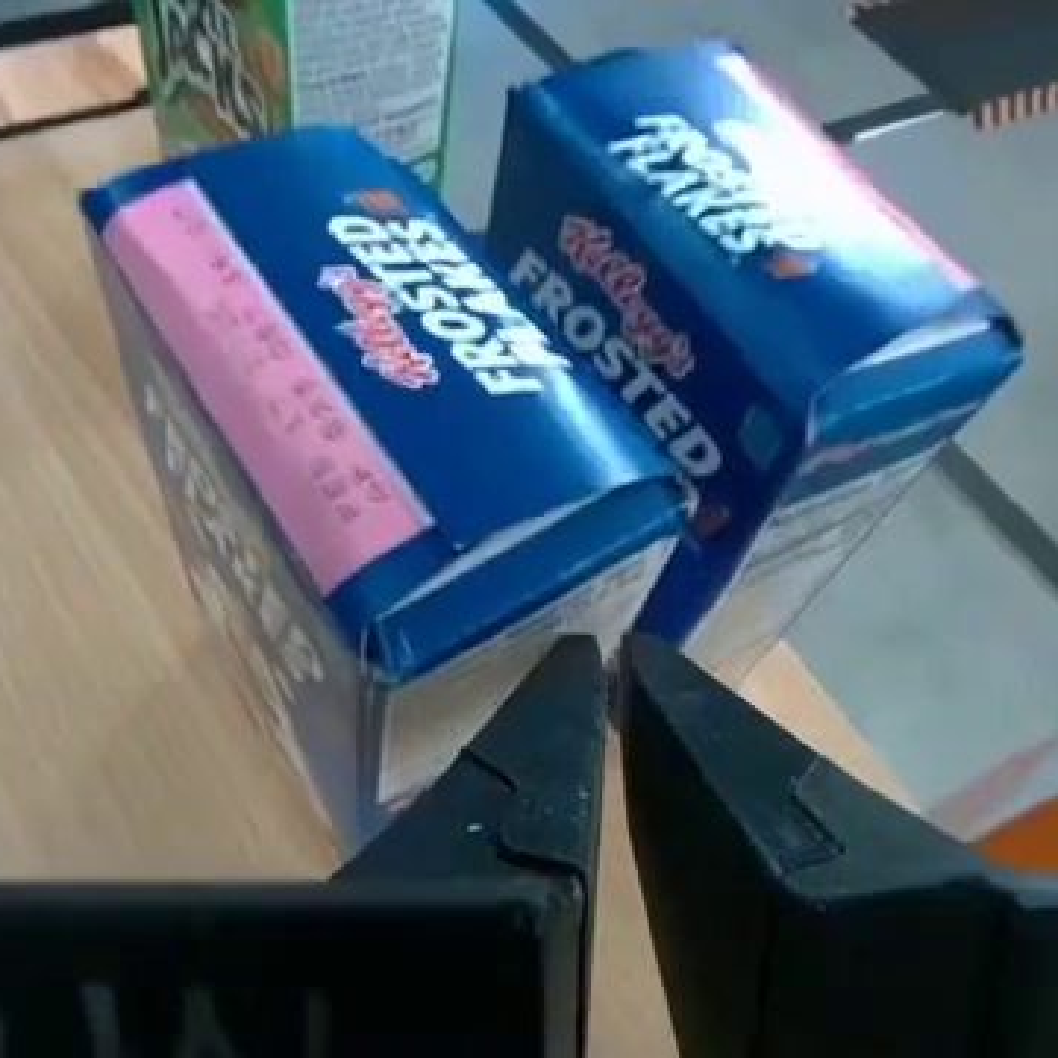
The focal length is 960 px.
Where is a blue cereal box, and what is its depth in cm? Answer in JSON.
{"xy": [789, 333], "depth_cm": 11.6}
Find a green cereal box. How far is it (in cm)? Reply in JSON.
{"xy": [260, 63], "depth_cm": 18.3}
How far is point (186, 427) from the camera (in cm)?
11.0
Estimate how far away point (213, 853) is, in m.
0.188
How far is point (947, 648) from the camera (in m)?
1.402
